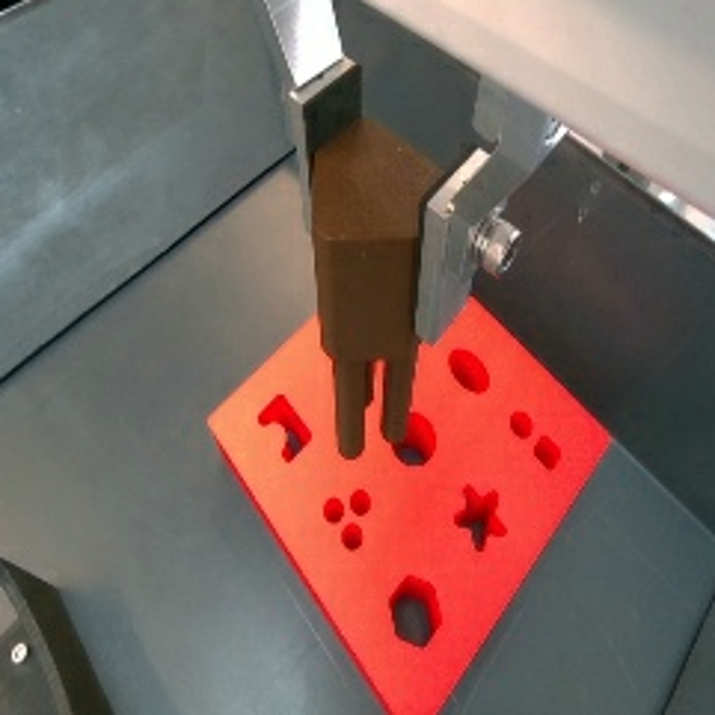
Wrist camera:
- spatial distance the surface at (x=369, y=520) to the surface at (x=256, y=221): 301 mm
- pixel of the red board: (x=556, y=491)
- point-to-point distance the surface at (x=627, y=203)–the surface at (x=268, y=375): 297 mm
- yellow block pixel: yellow block not found
